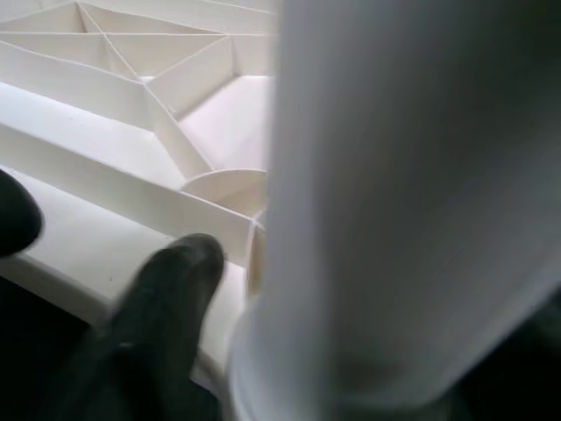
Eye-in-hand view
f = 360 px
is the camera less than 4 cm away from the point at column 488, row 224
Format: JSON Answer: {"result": false}
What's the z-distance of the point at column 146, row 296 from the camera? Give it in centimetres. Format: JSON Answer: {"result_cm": 6}
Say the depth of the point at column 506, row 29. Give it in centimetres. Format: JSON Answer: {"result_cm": 6}
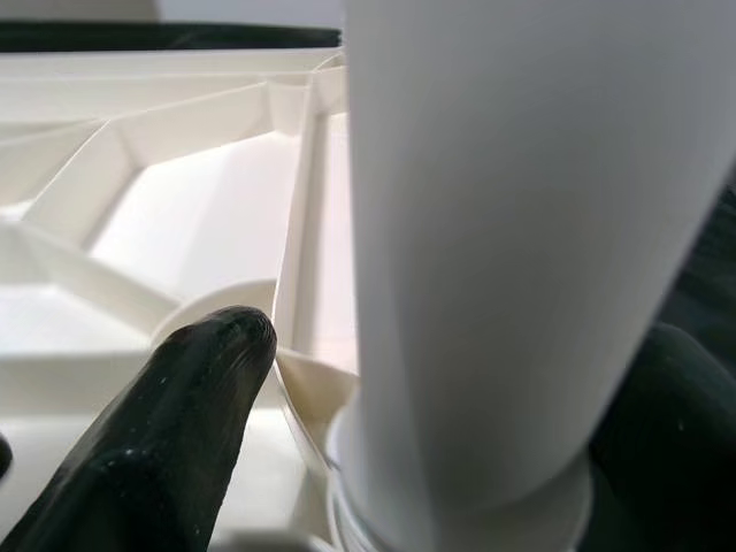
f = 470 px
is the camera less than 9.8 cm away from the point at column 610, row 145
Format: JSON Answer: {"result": true}
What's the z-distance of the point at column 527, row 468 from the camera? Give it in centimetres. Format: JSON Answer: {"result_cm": 7}
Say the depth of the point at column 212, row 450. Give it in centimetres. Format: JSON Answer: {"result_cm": 7}
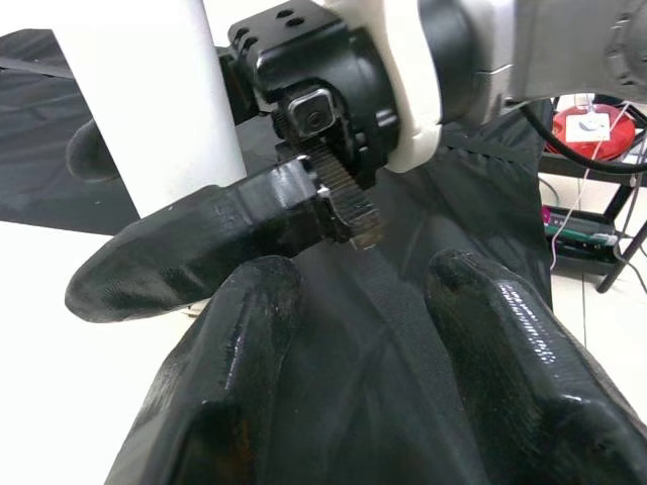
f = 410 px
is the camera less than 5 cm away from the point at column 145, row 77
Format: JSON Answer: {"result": false}
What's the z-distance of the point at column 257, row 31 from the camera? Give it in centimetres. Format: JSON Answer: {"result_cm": 12}
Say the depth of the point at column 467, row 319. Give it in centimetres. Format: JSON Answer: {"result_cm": 8}
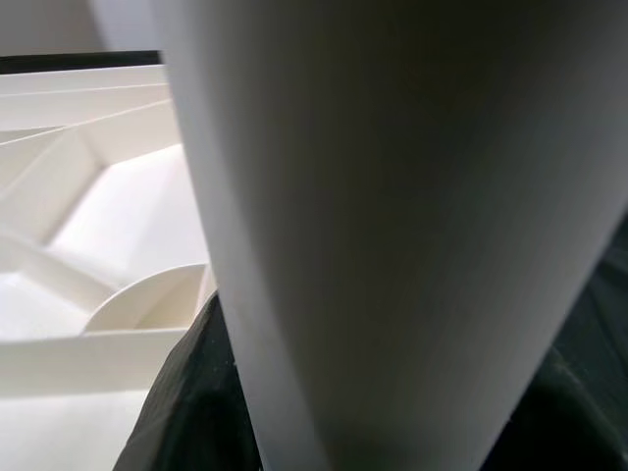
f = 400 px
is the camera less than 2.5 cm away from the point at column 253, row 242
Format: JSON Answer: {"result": false}
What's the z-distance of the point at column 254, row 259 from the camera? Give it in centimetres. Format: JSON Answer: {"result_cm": 6}
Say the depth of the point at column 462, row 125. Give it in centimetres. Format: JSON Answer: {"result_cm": 5}
